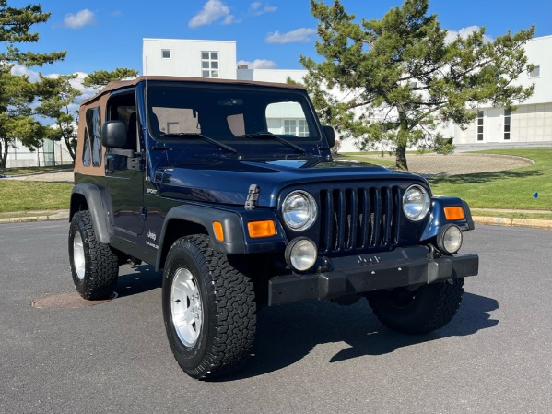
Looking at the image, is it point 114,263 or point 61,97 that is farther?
point 61,97

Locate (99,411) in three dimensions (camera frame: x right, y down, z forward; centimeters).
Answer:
(-101, 117, 333)

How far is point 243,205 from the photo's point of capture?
3.59 meters

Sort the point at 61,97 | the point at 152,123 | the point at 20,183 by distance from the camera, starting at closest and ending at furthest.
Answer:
the point at 152,123 < the point at 20,183 < the point at 61,97

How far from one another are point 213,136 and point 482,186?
14.5 meters

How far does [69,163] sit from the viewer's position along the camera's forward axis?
153 feet

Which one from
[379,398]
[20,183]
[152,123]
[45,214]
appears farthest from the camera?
[20,183]

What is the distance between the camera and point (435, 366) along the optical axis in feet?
12.9

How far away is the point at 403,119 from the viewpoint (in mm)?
20809

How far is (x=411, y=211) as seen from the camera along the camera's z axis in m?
3.97

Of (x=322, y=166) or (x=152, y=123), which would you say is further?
(x=152, y=123)

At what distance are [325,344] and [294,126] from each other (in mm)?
1984

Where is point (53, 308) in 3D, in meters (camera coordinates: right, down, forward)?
(-2.16, 0.98, 5.65)

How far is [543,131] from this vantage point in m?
39.8

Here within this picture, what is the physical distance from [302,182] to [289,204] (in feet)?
0.52

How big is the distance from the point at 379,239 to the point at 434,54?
57.5 ft

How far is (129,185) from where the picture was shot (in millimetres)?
4946

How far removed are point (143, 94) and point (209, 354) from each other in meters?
2.30

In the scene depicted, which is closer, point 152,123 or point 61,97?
point 152,123

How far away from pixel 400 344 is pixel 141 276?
368 cm

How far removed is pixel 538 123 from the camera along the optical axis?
39799 mm

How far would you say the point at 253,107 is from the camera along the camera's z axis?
16.8 ft

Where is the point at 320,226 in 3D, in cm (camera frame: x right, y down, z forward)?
(27, 12, 362)
